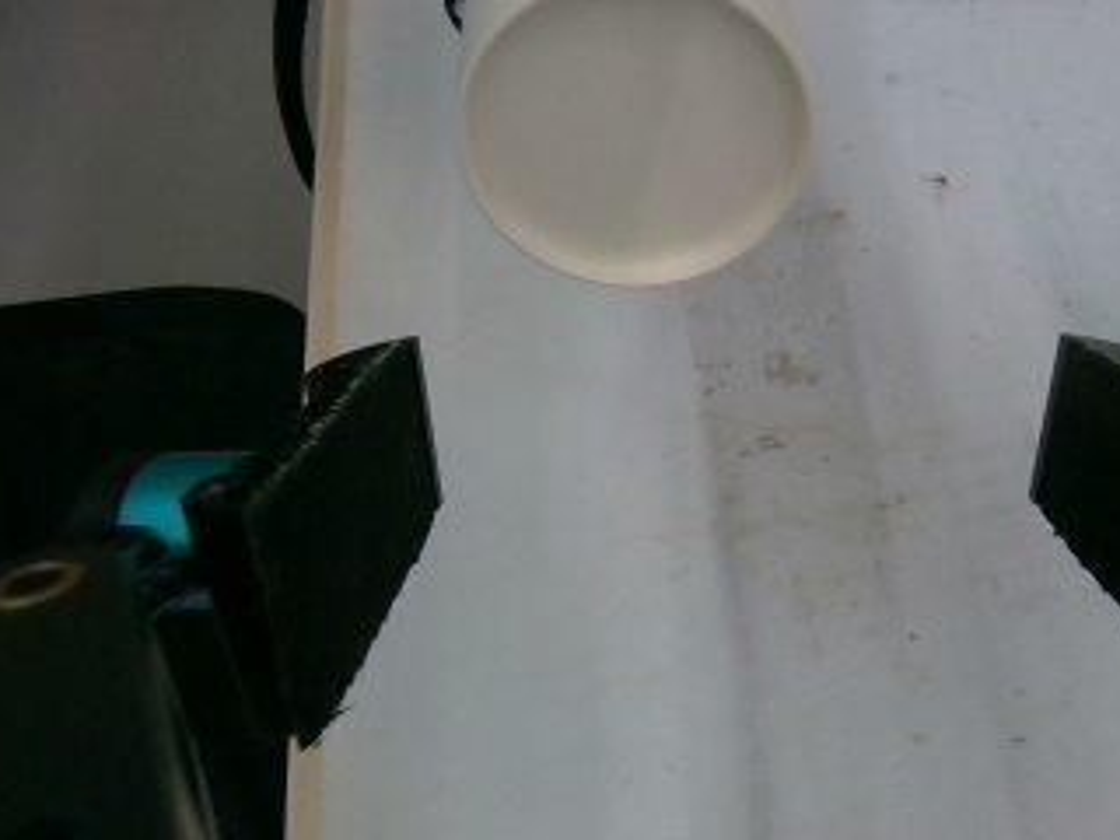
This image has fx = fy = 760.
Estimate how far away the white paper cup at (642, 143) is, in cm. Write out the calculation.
Physical span ≈ 5.6 cm
Edges: (460, 143), (810, 143)
Span in the image = 810 - 460 = 350 px
Depth = focal length · physical span / span in the image = 760 · 5.6 / 350 = 12.2 cm
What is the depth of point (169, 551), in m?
0.072
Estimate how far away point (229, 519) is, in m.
0.065
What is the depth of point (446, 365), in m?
0.296
